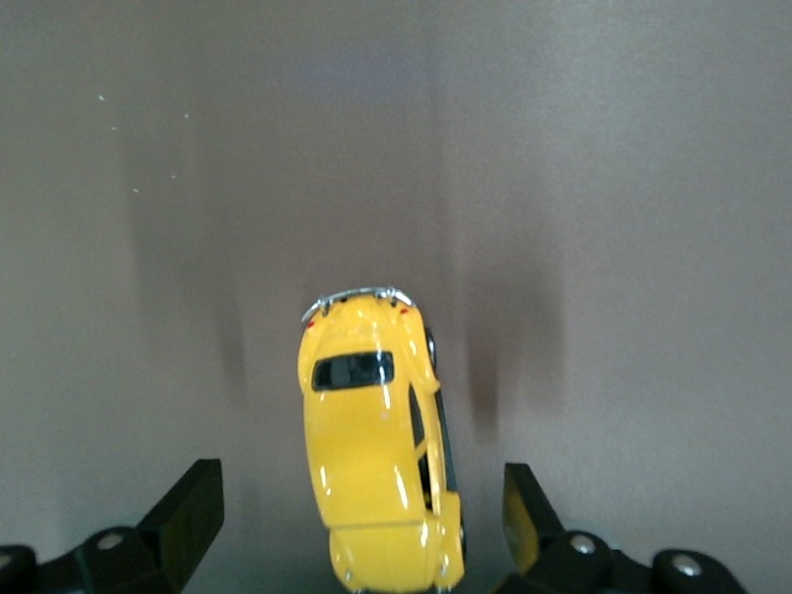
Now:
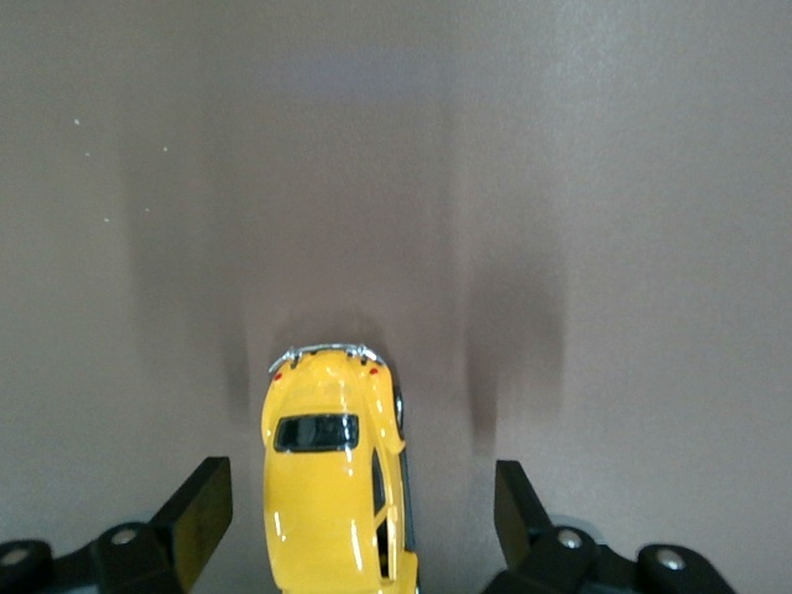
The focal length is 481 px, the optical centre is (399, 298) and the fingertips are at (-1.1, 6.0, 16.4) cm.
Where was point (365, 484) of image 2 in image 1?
[404, 416]
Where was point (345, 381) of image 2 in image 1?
[377, 322]
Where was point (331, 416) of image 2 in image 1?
[365, 354]
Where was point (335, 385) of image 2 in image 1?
[368, 326]
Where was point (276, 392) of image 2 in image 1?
[310, 339]
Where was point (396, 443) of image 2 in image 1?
[431, 382]
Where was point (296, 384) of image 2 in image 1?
[329, 329]
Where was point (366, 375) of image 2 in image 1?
[397, 316]
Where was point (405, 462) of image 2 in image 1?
[441, 403]
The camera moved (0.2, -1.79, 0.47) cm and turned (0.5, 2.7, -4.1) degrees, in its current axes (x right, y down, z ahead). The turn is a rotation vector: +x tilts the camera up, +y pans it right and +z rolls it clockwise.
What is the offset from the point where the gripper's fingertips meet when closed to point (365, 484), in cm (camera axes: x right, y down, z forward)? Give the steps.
Same point in image 1: (404, 416)
Lens distortion: small
With the camera's turn undone = (404, 416) rotated by (-0.5, -2.7, 4.1) degrees = (373, 420)
Parallax in y = 420 - 484 = -64 px
Pixels from centre = 420 - 298 = 122 px
Depth = (focal length × move down - pixels from centre × move ahead) / parallax = (481 × (-1.79) - 122 × 0.47) / (-64) = (-860.99 - 57.34) / (-64) = -918.33 / (-64) = 14.3 cm
Right of the camera = (x - centre x) × depth / focal length = (365 - 399) × 14.3 / 481 = -1.0 cm
Down from the camera = (y - centre y) × depth / focal length = (484 - 298) × 14.3 / 481 = 5.5 cm
From the fingertips = (right, down, depth) - fingertips = (-1.0, 5.5, 14.3) - (-1.1, 6.0, 16.4) = (0.1, -0.5, -2.1) cm
Between the fingers? yes
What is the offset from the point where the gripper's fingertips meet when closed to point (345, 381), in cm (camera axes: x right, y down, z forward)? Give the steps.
Same point in image 1: (377, 322)
Lens distortion: small
With the camera's turn undone = (377, 322) rotated by (-0.5, -2.7, 4.1) degrees = (352, 324)
Parallax in y = 324 - 381 = -57 px
Pixels from centre = 324 - 298 = 26 px
Depth = (focal length × move down - pixels from centre × move ahead) / parallax = (481 × (-1.79) - 26 × 0.47) / (-57) = (-860.99 - 12.22) / (-57) = -873.21 / (-57) = 15.3 cm
Right of the camera = (x - centre x) × depth / focal length = (345 - 399) × 15.3 / 481 = -1.7 cm
Down from the camera = (y - centre y) × depth / focal length = (381 - 298) × 15.3 / 481 = 2.6 cm
From the fingertips = (right, down, depth) - fingertips = (-1.7, 2.6, 15.3) - (-1.1, 6.0, 16.4) = (-0.6, -3.4, -1.1) cm
Between the fingers? no
